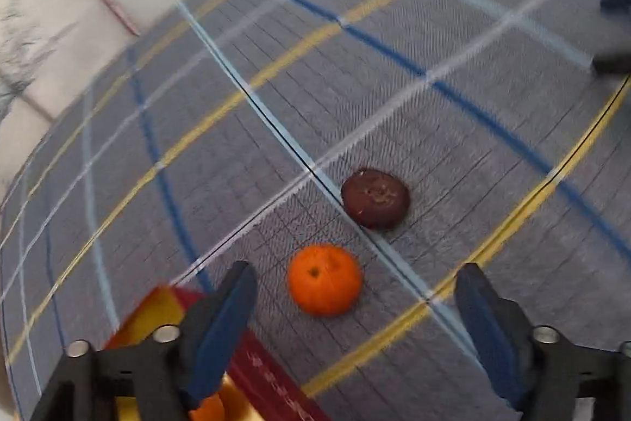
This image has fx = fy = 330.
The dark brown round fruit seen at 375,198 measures 1.5 inches across.
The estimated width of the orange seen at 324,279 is 1.5 inches.
